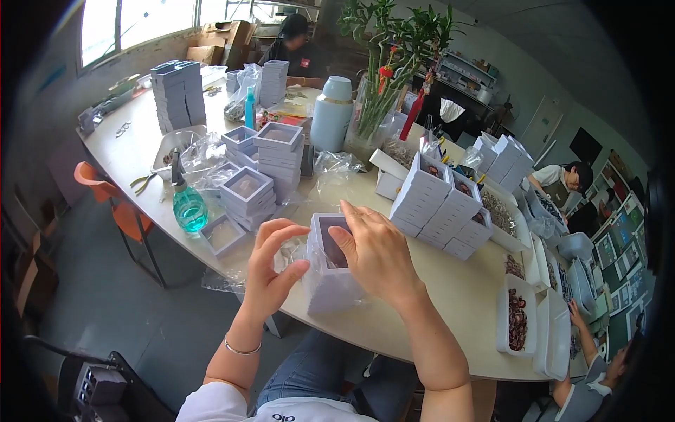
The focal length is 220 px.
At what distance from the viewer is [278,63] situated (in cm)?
69.8

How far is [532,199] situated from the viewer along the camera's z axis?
0.73m

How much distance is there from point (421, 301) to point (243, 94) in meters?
0.89

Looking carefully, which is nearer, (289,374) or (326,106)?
(289,374)

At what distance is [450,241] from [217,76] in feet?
5.12

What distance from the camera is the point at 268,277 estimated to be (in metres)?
0.24

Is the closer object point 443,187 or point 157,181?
point 443,187

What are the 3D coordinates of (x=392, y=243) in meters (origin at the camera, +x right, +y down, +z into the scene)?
(0.072, 0.027, 0.240)

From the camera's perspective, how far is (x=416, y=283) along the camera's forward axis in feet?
0.74

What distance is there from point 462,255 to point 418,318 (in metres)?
0.42

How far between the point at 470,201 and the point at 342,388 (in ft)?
1.95

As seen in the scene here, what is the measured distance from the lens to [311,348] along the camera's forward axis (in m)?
0.55

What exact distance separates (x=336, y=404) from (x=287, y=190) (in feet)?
1.71

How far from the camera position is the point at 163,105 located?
21.65 inches

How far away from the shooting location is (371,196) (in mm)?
635

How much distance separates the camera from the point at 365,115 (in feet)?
1.87

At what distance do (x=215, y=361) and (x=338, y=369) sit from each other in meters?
0.40

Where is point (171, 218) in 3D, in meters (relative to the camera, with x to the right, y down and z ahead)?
(-0.415, -0.003, 0.457)

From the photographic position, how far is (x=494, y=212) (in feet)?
2.10

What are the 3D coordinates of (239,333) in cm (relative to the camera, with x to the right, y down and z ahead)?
(-12.5, 15.8, 25.2)
